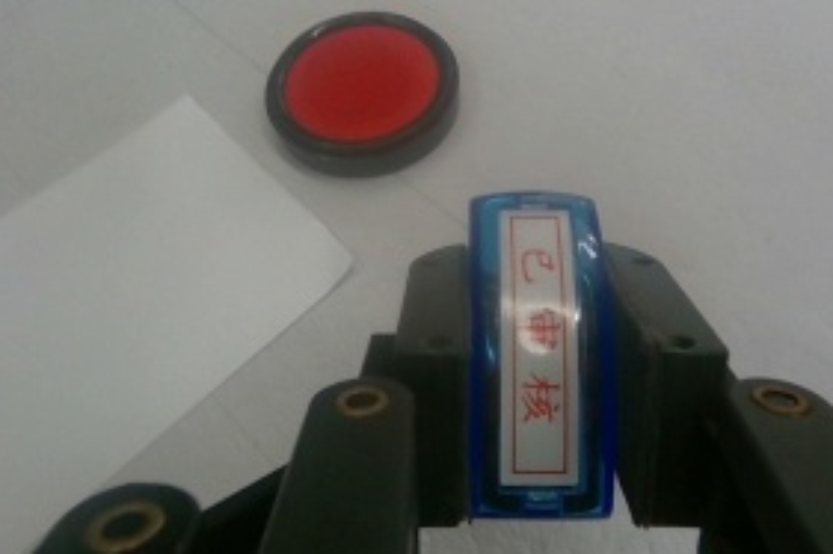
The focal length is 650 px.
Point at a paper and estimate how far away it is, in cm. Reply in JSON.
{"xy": [69, 354], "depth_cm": 20.0}
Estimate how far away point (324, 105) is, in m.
0.225
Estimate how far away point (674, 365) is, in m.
0.074
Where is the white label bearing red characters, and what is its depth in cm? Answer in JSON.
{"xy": [543, 371], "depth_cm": 8.9}
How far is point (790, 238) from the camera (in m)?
0.204
